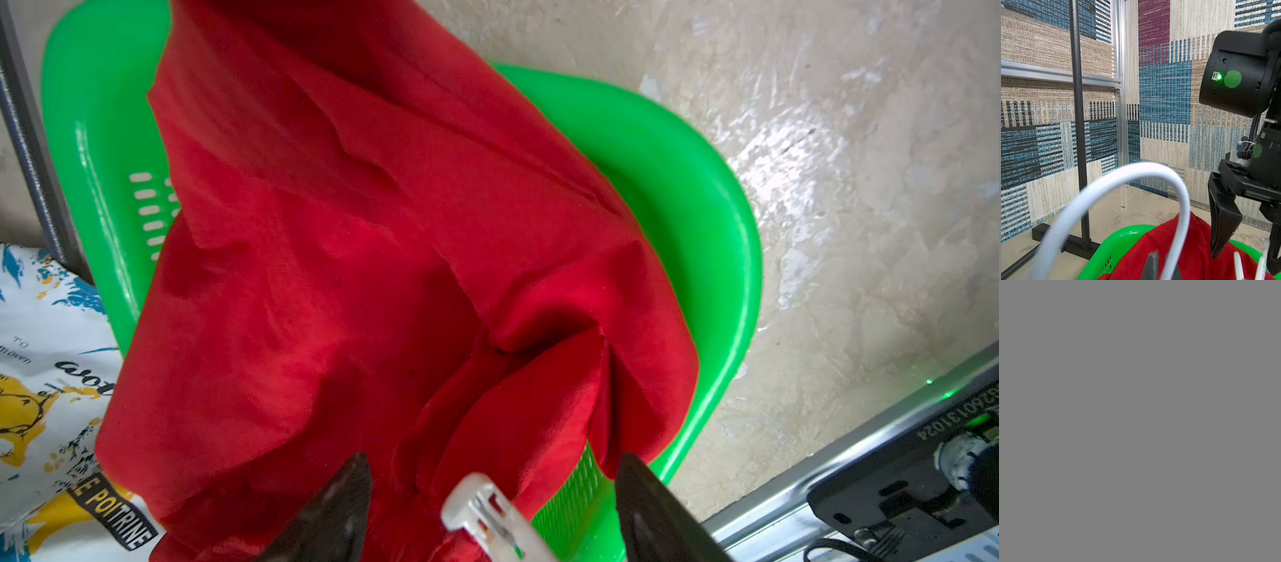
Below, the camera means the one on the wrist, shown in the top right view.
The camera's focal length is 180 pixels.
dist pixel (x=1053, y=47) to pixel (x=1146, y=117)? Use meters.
0.35
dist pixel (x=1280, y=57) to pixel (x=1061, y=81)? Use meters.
0.56
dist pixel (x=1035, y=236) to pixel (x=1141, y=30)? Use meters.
0.66
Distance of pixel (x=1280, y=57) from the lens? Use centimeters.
15
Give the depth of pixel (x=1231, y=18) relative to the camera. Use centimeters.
47
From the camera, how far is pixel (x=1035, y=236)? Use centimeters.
45
